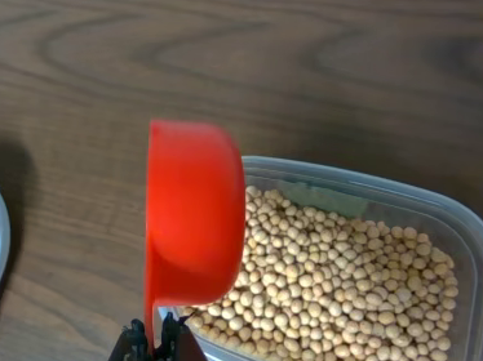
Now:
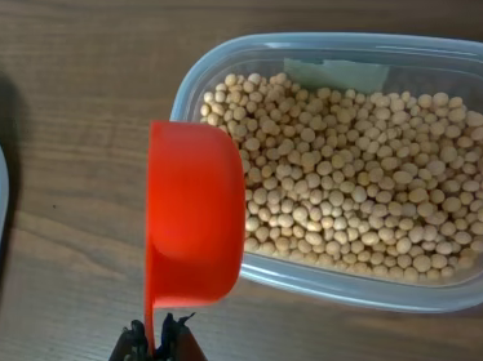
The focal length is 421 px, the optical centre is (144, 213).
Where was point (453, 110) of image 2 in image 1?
[420, 244]
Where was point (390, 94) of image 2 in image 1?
[368, 221]
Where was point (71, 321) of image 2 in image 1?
out of view
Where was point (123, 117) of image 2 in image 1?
[126, 200]
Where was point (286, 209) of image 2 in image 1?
[268, 314]
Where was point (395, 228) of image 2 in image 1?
[365, 345]
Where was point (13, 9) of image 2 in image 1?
[37, 86]
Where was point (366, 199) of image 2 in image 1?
[340, 314]
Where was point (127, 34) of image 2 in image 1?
[139, 125]
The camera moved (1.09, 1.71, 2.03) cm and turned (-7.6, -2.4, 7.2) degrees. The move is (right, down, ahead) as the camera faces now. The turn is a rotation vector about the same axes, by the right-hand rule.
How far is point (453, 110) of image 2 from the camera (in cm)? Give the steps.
In image 1: (420, 244)
Lens distortion: too large to triangulate
Depth ≈ 19.6 cm
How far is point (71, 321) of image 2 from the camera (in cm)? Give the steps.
In image 1: out of view, so can't triangulate
Depth ≈ 29.4 cm
